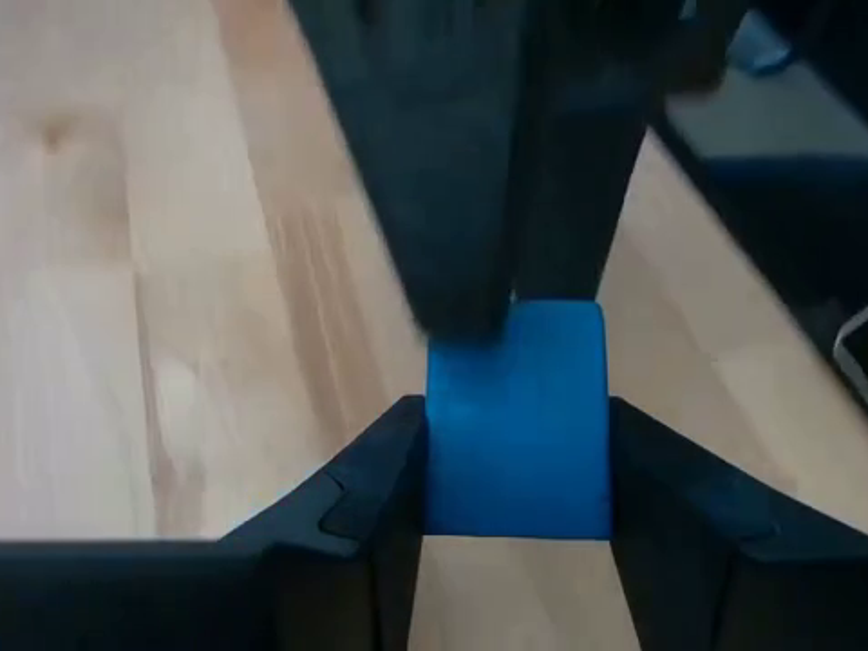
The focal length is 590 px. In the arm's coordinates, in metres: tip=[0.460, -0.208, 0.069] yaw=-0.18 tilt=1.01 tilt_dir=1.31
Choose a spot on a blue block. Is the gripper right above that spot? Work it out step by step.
Blue block: at (518, 420)
Spot straight below the gripper: (509, 434)
Error right in the image ≈ -0.003 m
Error up in the image ≈ -0.007 m (measured parallel to the ground, though from here the point appears above the landing spot)
Image right, in the arm's axes = (cos(yaw), sin(yaw)) = (cos(-0.18), sin(-0.18)) = (0.984, -0.179)
Image up, in the arm's axes = (-sin(yaw), cos(yaw)) = (0.179, 0.984)
Move = error right × image right + error up × image up = -0.003 × (0.984, -0.179) + (-0.007) × (0.179, 0.984) = (-0.004, -0.006) m
Target = tip + move = (0.460, -0.208) + (-0.004, -0.006) = (0.456, -0.214) m
Distance to move = √((-0.004)² + (-0.006)²) = 0.007 m
Lined up (within 0.02 m)? 0.007 < 0.02, so yes
